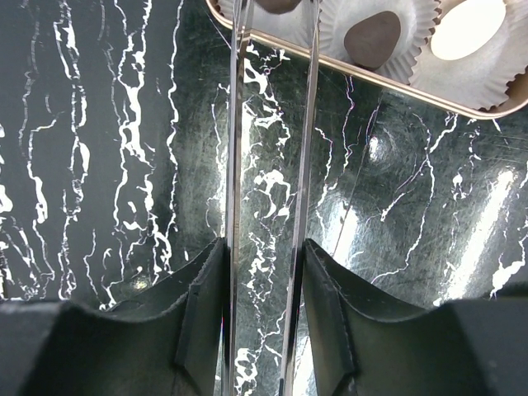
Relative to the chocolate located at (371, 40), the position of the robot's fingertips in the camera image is lower.
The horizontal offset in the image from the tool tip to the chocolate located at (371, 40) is 6.7 cm right.
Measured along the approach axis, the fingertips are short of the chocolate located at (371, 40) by 12.1 cm.
